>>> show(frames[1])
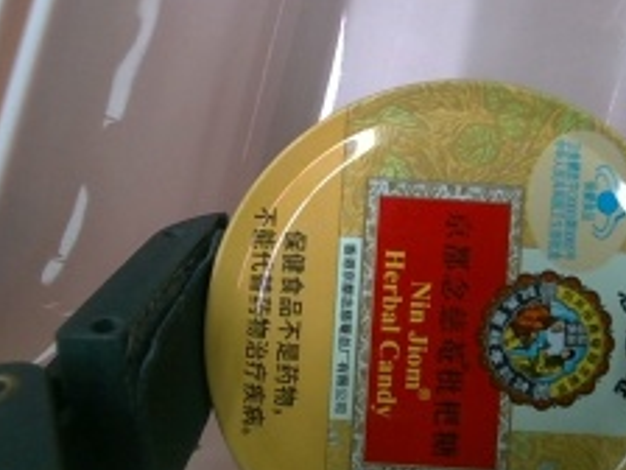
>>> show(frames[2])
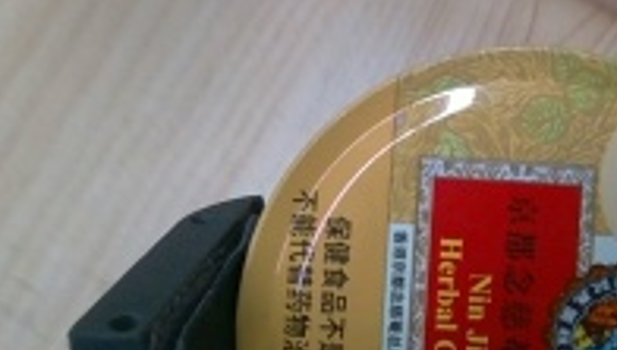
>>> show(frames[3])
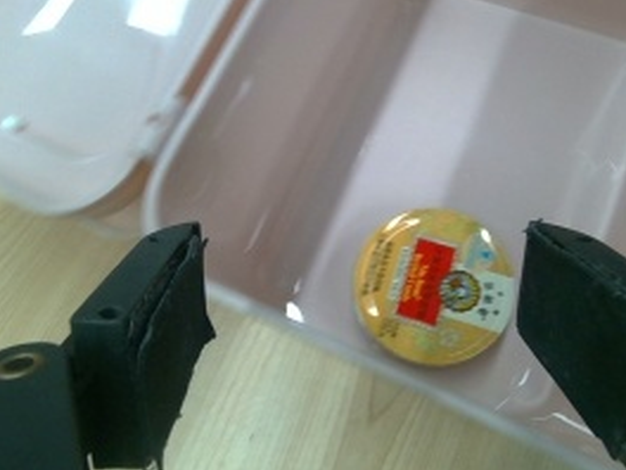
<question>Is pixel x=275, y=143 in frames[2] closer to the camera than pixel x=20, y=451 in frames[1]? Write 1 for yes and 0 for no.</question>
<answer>0</answer>
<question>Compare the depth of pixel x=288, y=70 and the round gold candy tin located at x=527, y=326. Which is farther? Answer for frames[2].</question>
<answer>pixel x=288, y=70</answer>
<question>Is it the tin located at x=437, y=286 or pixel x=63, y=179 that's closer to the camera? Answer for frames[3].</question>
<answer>pixel x=63, y=179</answer>
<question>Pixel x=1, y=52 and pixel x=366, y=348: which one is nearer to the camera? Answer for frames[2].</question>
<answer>pixel x=366, y=348</answer>
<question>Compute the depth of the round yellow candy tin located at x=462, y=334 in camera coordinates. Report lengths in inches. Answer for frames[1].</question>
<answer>2.9in</answer>
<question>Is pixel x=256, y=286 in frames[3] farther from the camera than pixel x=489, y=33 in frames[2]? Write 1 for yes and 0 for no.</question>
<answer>1</answer>
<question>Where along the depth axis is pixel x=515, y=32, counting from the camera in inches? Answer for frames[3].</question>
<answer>11.1in</answer>
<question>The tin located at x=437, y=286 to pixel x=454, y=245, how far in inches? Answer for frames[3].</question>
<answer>0.8in</answer>
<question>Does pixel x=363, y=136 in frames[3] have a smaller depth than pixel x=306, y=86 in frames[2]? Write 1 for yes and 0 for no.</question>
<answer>0</answer>
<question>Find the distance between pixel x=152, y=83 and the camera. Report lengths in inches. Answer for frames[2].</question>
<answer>8.5in</answer>
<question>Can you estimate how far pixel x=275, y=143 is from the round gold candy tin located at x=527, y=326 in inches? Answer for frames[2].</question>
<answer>5.5in</answer>
